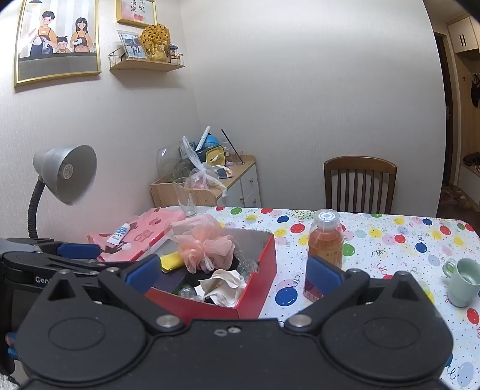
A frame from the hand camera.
Does the yellow sponge or the white cloth at <225, 286> sit farther from the camera? Answer in a sentence.
Between the yellow sponge and the white cloth at <225, 286>, the more distant from the lens is the yellow sponge.
Please work out how wide the white cloth at <225, 286> is. A rough figure will do. Answer in a sentence.
For the white cloth at <225, 286>, the width is 2 in.
